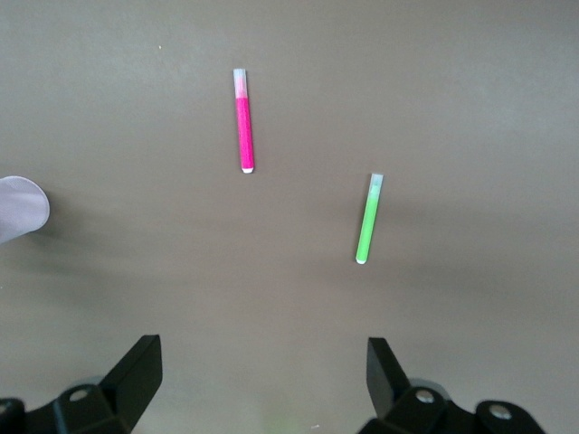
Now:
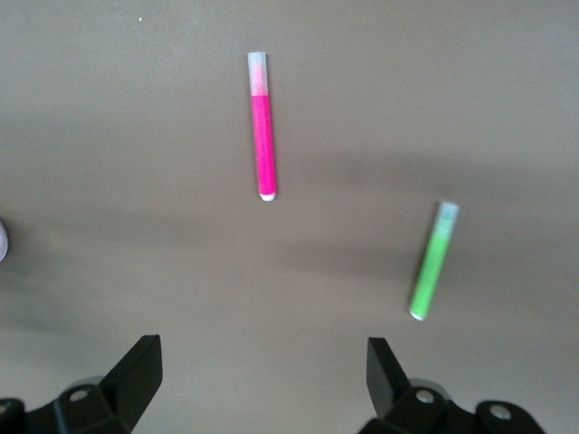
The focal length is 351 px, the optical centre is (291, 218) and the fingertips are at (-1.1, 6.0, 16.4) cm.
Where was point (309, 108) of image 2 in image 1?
[276, 108]
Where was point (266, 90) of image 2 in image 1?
[246, 95]
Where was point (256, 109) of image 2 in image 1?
[239, 109]
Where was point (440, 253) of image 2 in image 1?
[373, 210]
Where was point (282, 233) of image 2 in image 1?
[259, 198]
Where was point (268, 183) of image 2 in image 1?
[247, 159]
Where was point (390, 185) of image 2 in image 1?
[335, 162]
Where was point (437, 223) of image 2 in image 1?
[370, 189]
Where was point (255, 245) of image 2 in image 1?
[238, 208]
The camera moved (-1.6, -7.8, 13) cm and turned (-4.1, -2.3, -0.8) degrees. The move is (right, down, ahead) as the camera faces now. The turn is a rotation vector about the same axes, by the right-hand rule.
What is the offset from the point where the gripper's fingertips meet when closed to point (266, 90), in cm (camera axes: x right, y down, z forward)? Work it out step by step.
In image 1: (246, 95)
Lens distortion: small
Corrected for the turn = (246, 95) rotated by (4.1, 2.3, 0.8) degrees = (261, 66)
Parallax in y = 66 − 90 = -24 px
Pixels from centre = 66 − 218 = -152 px
Depth = (focal length × move down − pixels from centre × move ahead) / parallax = (351 × (-7.8) − (-152) × 13) / (-24) = (-2737.8 − (-1976)) / (-24) = -761.8 / (-24) = 31.7 cm
Right of the camera = (x − centre x) × depth / focal length = (266 − 291) × 31.7 / 351 = -2.3 cm
Down from the camera = (y − centre y) × depth / focal length = (90 − 218) × 31.7 / 351 = -11.6 cm
Offset = (right, down, depth) − fingertips = (-2.3, -11.6, 31.7) − (-1.1, 6.0, 16.4) = (-1.2, -17.6, 15.3) cm
Would the fingertips close on that exact spot? no
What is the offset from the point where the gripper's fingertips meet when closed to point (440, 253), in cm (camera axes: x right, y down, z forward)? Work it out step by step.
In image 1: (373, 210)
Lens distortion: small
Corrected for the turn = (373, 210) rotated by (4.1, 2.3, 0.8) degrees = (389, 186)
Parallax in y = 186 − 253 = -67 px
Pixels from centre = 186 − 218 = -32 px
Depth = (focal length × move down − pixels from centre × move ahead) / parallax = (351 × (-7.8) − (-32) × 13) / (-67) = (-2737.8 − (-416)) / (-67) = -2321.8 / (-67) = 34.7 cm
Right of the camera = (x − centre x) × depth / focal length = (440 − 291) × 34.7 / 351 = 14.7 cm
Down from the camera = (y − centre y) × depth / focal length = (253 − 218) × 34.7 / 351 = 3.5 cm
Offset = (right, down, depth) − fingertips = (14.7, 3.5, 34.7) − (-1.1, 6.0, 16.4) = (15.8, -2.5, 18.3) cm
Would the fingertips close on that exact spot? no
